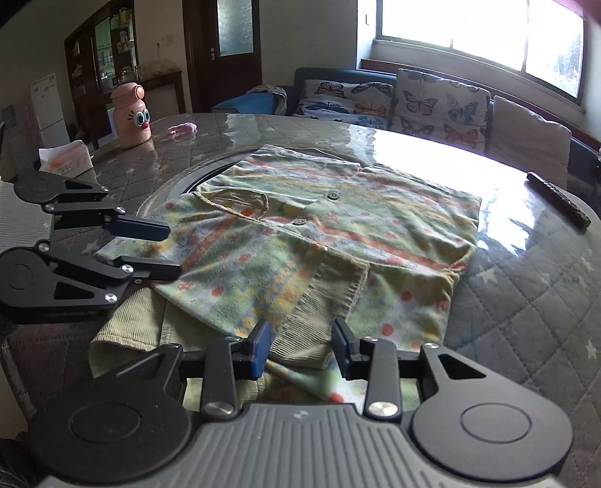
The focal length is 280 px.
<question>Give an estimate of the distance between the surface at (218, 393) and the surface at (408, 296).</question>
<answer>6 in</answer>
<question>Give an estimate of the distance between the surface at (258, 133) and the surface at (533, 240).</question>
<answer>20 in</answer>
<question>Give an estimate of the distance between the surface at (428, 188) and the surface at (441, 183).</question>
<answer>2 in</answer>
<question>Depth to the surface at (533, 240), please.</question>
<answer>10 in</answer>
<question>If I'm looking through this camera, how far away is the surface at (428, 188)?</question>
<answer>12 in</answer>
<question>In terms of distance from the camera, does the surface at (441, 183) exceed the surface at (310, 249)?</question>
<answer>yes</answer>
